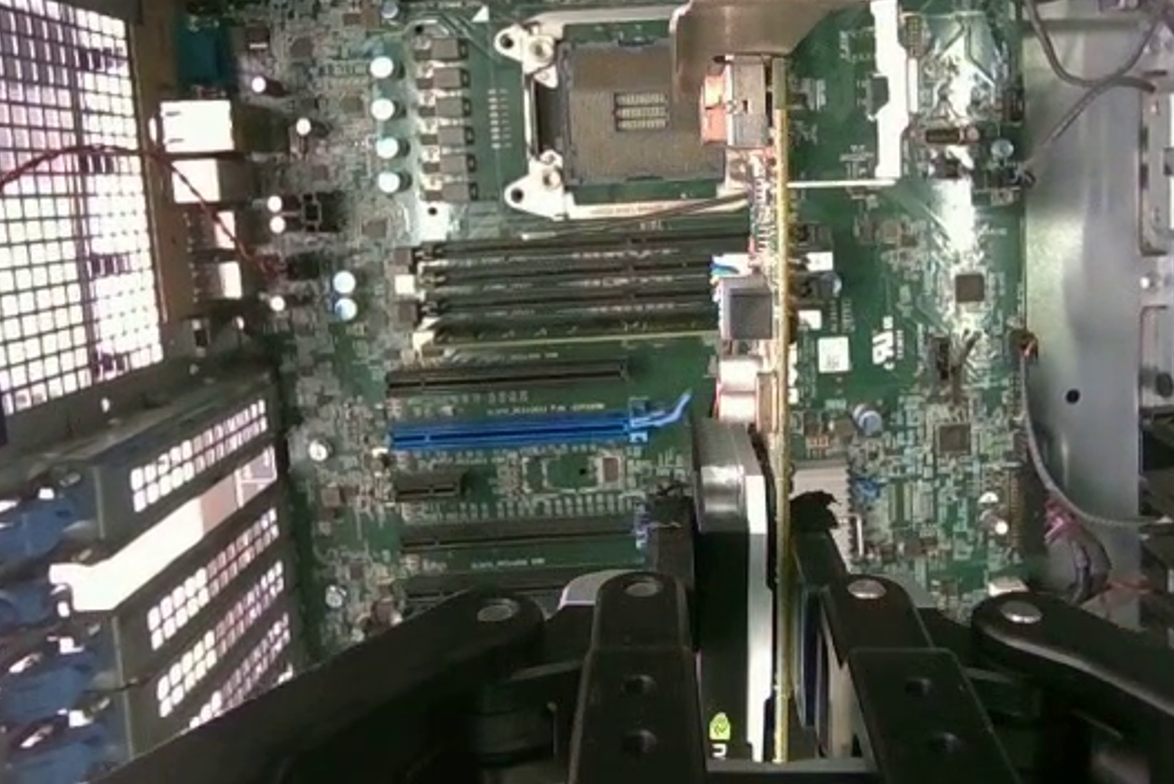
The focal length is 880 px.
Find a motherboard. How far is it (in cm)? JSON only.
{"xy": [559, 240], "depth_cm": 32.6}
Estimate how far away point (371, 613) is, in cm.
34.0
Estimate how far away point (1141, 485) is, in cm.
29.8
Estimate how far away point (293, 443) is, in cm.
33.4
